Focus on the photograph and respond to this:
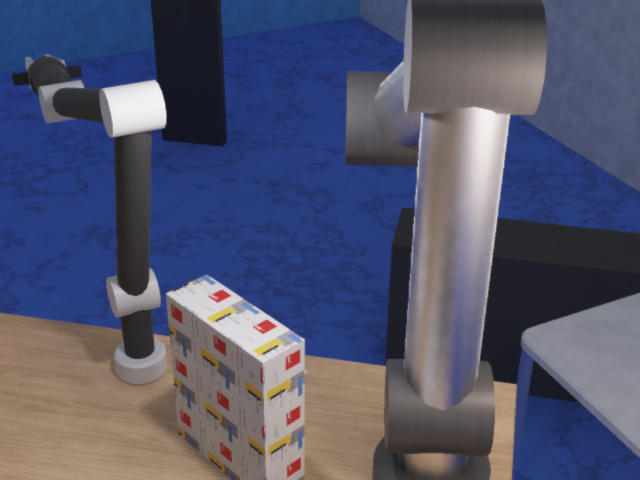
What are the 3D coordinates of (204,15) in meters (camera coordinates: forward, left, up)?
(3.518, 0.421, 0.818)

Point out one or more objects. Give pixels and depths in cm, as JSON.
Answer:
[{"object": "box", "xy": [237, 383], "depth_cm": 106.5}]

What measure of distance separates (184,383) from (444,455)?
0.32 metres

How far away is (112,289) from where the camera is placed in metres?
1.24

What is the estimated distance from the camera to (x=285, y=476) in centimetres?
112.2

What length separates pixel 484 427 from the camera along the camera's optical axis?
41.35 inches

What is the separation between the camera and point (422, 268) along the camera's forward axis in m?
0.97

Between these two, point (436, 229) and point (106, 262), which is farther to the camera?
point (106, 262)

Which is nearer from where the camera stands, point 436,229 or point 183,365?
point 436,229

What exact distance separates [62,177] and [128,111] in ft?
8.71

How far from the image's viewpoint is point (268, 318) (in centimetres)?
107.5

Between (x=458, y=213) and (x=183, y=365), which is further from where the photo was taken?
(x=183, y=365)

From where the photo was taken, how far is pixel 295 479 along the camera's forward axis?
113.9 cm

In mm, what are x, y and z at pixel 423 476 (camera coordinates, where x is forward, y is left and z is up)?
(1107, -119, -271)

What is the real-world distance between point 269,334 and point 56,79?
58.8 cm

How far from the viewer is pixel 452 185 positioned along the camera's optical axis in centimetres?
90.5

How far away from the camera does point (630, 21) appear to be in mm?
3350

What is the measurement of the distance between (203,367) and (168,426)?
0.17 meters
